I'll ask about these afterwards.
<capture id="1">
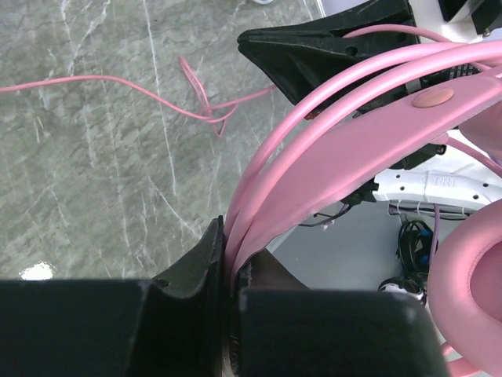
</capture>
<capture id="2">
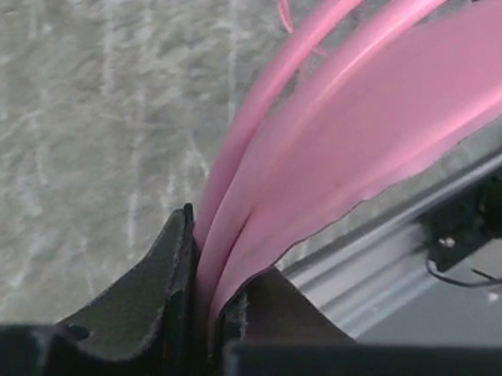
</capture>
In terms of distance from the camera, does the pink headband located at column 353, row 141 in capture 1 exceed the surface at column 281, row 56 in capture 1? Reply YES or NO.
NO
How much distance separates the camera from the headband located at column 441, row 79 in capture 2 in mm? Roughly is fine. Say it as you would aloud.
Ninety millimetres
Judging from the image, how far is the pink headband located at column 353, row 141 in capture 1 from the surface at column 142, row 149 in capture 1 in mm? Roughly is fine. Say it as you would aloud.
Three hundred eighty-six millimetres
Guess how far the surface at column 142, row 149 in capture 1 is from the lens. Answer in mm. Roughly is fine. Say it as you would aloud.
Four hundred thirty millimetres
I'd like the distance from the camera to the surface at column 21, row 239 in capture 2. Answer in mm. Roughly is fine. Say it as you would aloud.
Four hundred fourteen millimetres
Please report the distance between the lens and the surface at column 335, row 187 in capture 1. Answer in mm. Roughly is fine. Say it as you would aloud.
Eighty-five millimetres
